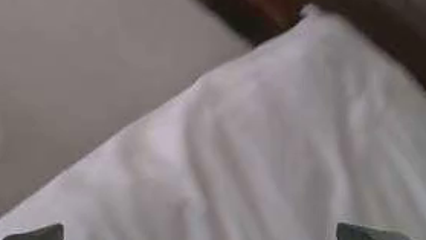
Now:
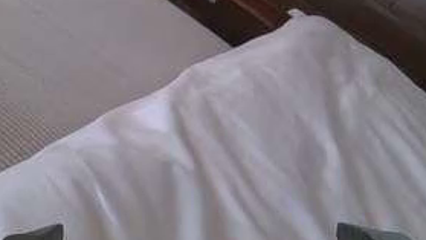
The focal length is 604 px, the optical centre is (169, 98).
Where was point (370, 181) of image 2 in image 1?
[376, 211]
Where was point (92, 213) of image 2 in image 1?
out of view
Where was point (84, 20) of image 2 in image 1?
[99, 14]
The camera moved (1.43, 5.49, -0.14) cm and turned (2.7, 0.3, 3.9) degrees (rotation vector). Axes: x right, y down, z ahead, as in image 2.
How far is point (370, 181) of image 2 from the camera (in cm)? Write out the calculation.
Match in image 1: (376, 211)
Lens distortion: small
Without the rotation = (376, 211) rotated by (-2.7, -0.3, -3.9) degrees = (383, 226)
Parallax in y = 226 − 181 = 45 px
Pixels from centre = 226 − 98 = 128 px
Depth = (focal length × move down − pixels from centre × move ahead) ÷ parallax = (604 × 5.49 − 128 × (-0.14)) ÷ 45 = (3315.96 − (-17.92)) ÷ 45 = 3333.88 ÷ 45 = 74.1 cm
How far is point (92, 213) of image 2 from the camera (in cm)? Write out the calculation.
Match in image 1: out of view, so can't triangulate
Depth ≈ 36.1 cm
